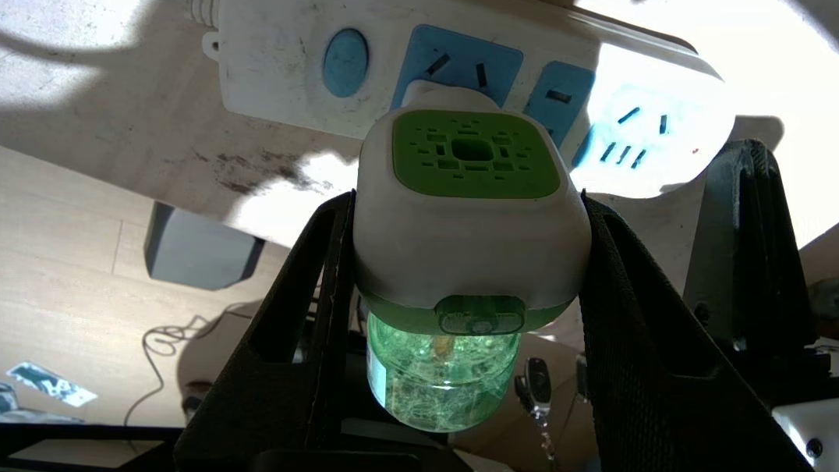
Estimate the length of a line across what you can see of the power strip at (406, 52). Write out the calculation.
Physical span ~ 18.8 cm
Edges: (219, 11), (732, 125)
Span in the image = sqrt((732 - 219)**2 + (125 - 11)**2) = 526 px
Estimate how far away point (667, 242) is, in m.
0.261
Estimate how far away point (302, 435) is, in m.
0.075
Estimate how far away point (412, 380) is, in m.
0.128
